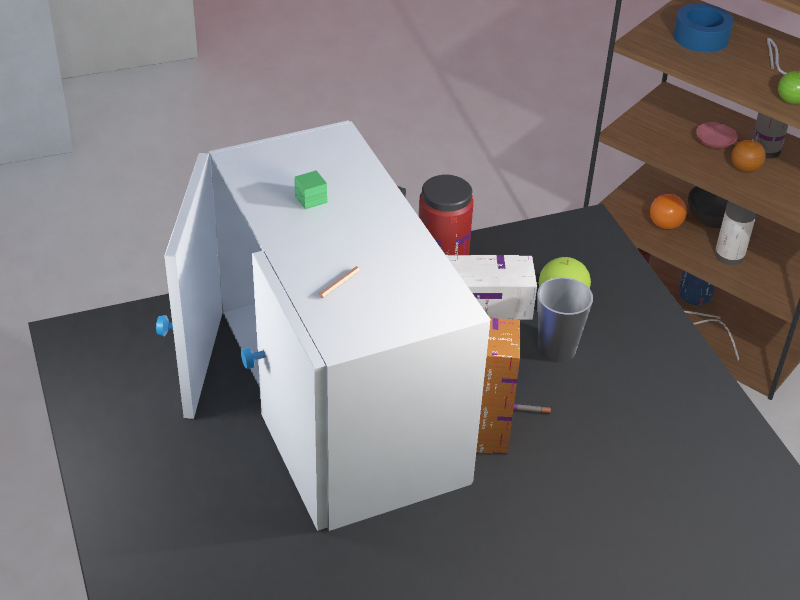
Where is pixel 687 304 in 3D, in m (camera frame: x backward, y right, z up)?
(-3.133, 0.690, -0.011)

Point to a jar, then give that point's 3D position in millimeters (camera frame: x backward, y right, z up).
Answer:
(448, 212), at (-1963, 73, 132)

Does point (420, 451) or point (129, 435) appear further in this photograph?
point (129, 435)

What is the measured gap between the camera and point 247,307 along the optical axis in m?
1.97

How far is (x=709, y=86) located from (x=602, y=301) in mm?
791

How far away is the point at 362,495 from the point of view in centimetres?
165.1

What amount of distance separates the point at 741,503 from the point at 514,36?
2.57m

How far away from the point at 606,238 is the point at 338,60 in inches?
77.37

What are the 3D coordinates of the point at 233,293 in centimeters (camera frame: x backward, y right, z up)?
(-194.2, -24.8, 1.0)

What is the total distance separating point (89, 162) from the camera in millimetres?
3503

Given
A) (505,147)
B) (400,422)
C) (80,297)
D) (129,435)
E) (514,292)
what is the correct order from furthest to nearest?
(505,147), (80,297), (514,292), (129,435), (400,422)

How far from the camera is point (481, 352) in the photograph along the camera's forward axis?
156.6 cm

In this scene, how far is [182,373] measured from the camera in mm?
1743

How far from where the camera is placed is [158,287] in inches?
123.74

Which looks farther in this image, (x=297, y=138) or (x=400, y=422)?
(x=297, y=138)

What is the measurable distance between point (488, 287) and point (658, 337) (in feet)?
0.88

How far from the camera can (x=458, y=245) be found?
2.01m

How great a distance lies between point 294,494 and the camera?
1.71m
